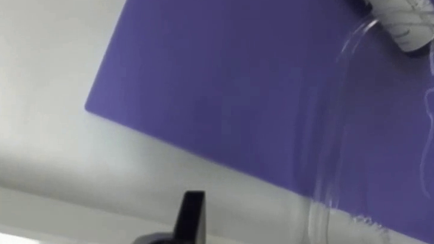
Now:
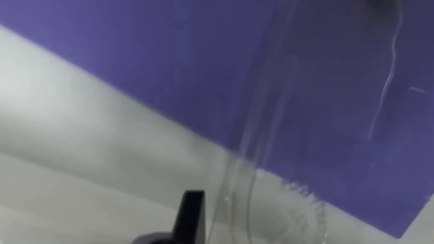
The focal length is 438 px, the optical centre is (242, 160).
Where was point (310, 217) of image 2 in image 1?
[377, 242]
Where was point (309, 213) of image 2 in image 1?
[375, 238]
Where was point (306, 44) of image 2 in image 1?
[355, 106]
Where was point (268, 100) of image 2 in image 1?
[331, 153]
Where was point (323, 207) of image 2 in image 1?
[386, 232]
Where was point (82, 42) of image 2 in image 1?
[194, 132]
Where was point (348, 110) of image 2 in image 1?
[396, 151]
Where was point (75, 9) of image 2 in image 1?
[188, 110]
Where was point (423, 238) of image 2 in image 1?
out of view
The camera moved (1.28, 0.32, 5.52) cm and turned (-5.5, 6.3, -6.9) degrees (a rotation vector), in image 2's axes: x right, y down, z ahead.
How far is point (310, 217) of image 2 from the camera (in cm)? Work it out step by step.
In image 1: (377, 242)
Lens distortion: small
Corrected for the turn = (377, 242) rotated by (5.5, -6.3, 6.9) degrees = (317, 210)
Shift in x = 317 - 310 = 7 px, too small to triangulate
Depth: about 23.8 cm
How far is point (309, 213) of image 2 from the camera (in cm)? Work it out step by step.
In image 1: (375, 238)
Lens distortion: small
Corrected for the turn = (375, 238) rotated by (5.5, -6.3, 6.9) degrees = (315, 206)
Shift in y = 206 - 213 = -7 px, too small to triangulate
Depth: about 23.6 cm
